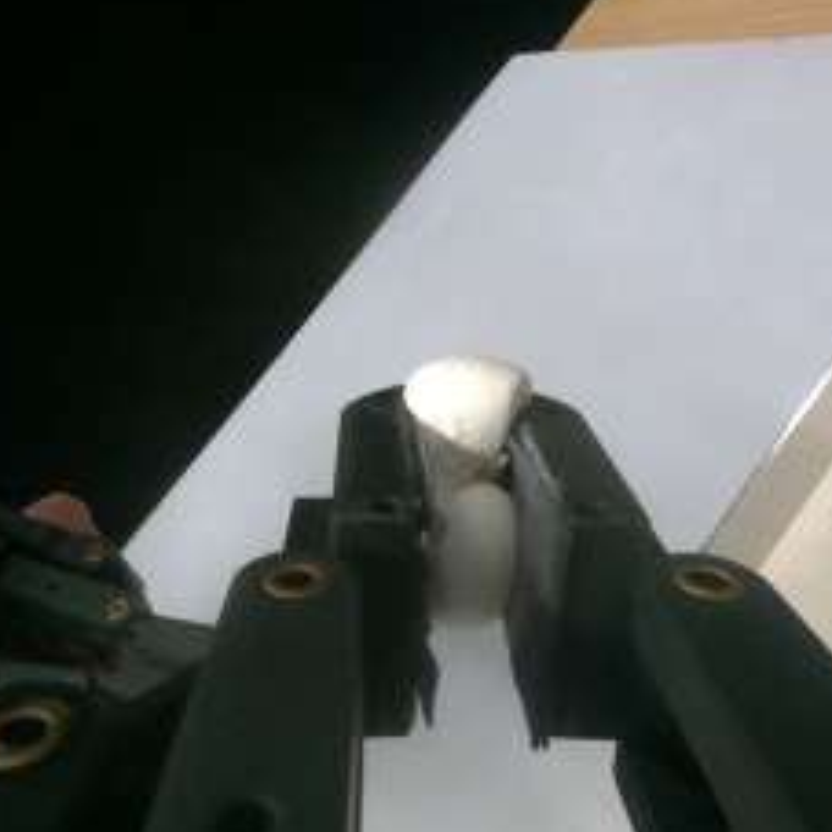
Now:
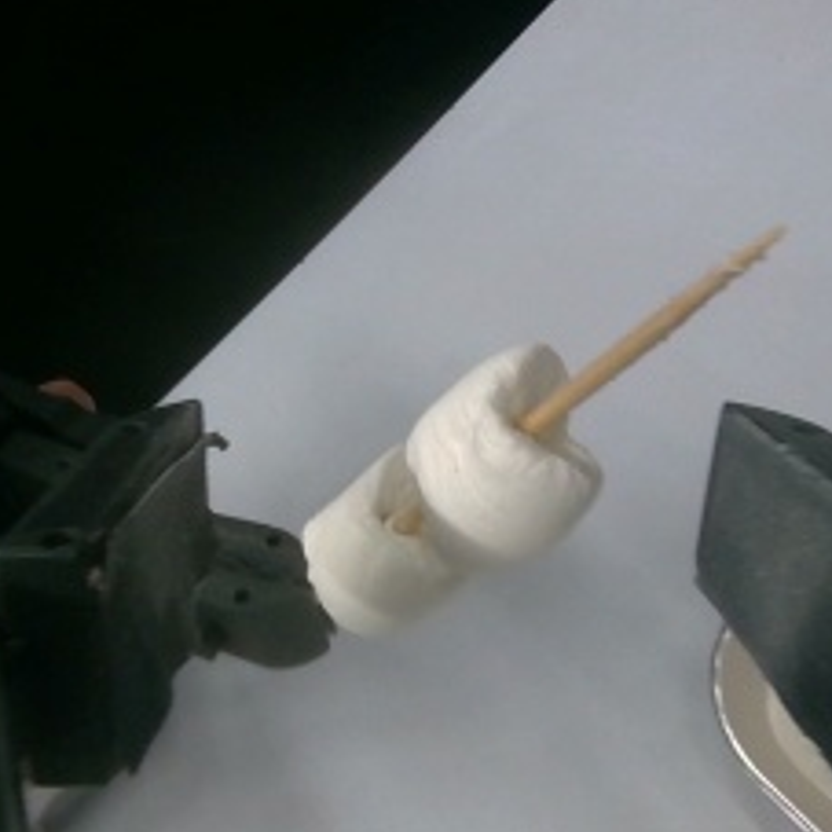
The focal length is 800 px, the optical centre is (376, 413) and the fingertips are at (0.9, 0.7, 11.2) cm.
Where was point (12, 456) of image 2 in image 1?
[9, 581]
